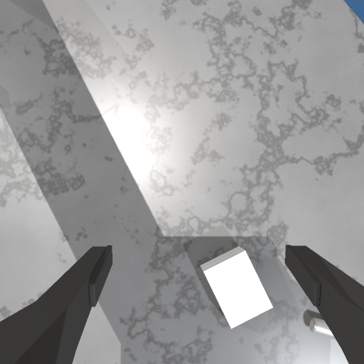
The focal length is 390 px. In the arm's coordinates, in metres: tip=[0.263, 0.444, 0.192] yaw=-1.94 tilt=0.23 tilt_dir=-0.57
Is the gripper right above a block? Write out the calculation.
Block: at (236, 286)
Going straight down, the gripper lands at: (184, 231)
Gap right in the image ≈ 0.031 m
Gap up in the image ≈ -0.033 m
Image right, in the arm's axes = (cos(yaw), sin(yaw)) = (cos(-1.94), sin(-1.94)) = (-0.361, -0.933)
Image up, in the arm's axes = (-sin(yaw), cos(yaw)) = (0.933, -0.361)
Move = gap right × image right + gap up × image up = 0.031 × (-0.361, -0.933) + (-0.033) × (0.933, -0.361) = (-0.042, -0.017) m
Goal = tip + move = (0.263, 0.444) + (-0.042, -0.017) = (0.221, 0.427) m
Length of the move = √((-0.042)² + (-0.017)²) = 0.045 m
Lined up (within 0.02 m)? 0.045 ≥ 0.02, so no
